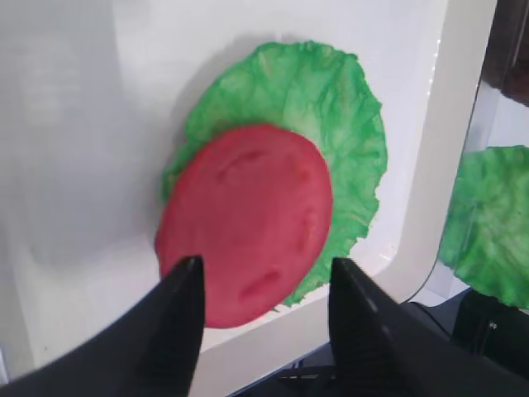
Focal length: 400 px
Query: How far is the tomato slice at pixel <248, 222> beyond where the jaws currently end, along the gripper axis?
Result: 2.6 centimetres from the fingertips.
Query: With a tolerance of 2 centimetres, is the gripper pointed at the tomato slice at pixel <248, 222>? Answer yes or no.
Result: Yes
